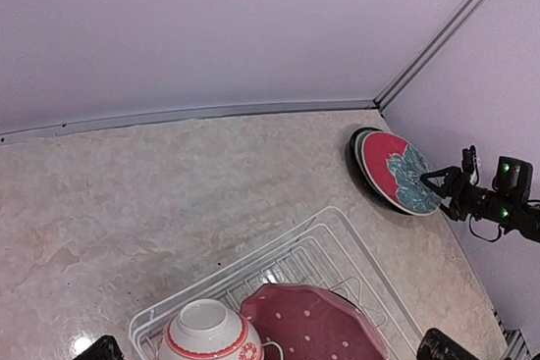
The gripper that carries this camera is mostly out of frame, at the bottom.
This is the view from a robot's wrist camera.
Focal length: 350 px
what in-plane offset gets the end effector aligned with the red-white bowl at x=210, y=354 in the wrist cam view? The in-plane displacement between the gripper axis and the red-white bowl at x=210, y=354 amounts to 2.0 inches left and 7.0 inches down.
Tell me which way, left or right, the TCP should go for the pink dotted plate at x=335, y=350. To bring the tool in line with the pink dotted plate, nudge it right.
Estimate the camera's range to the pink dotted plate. Judging by eye, the pink dotted plate is 11.7 inches from the camera.
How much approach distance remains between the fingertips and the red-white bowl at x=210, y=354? The remaining forward travel before the fingers are even with the red-white bowl at x=210, y=354 is 5.0 inches.
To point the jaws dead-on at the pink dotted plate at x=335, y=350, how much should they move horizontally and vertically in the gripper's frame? The sideways and vertical offset from the gripper's axis to the pink dotted plate at x=335, y=350 is 2.6 inches right and 7.3 inches down.
